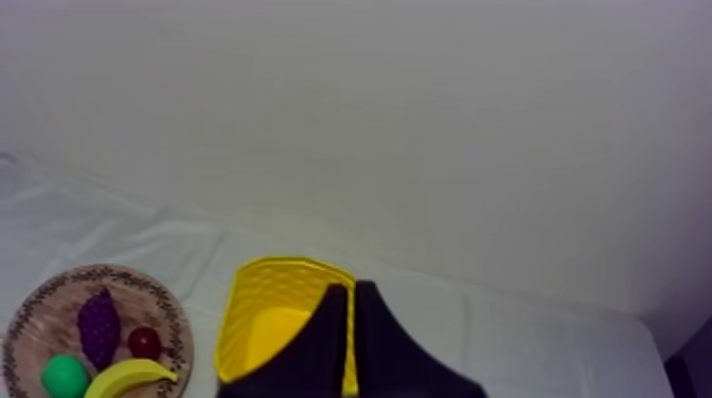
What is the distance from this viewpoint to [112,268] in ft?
1.881

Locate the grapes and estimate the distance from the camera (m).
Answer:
[99,326], 0.453 m

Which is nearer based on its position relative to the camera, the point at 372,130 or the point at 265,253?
the point at 372,130

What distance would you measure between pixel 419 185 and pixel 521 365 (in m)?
0.347

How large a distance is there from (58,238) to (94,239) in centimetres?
7.7

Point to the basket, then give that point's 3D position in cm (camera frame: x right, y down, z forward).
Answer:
(261,308), at (-15.6, 16.0, 58.1)

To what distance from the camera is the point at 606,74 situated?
0.497 meters

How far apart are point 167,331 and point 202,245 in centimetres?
18.7

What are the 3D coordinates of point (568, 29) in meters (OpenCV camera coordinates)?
(0.270, -0.230, 0.471)

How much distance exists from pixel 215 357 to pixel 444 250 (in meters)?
0.428

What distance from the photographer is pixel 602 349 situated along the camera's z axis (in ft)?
2.175

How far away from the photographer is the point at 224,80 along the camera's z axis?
574 millimetres

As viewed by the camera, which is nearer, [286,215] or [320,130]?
[320,130]

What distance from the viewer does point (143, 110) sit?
0.615 meters

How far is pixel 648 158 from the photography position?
1.824ft

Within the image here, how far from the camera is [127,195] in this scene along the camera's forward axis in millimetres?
712

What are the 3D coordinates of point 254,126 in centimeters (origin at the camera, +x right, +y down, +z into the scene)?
(-17.3, -11.4, 61.3)

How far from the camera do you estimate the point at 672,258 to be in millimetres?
664

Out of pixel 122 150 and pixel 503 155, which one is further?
pixel 122 150
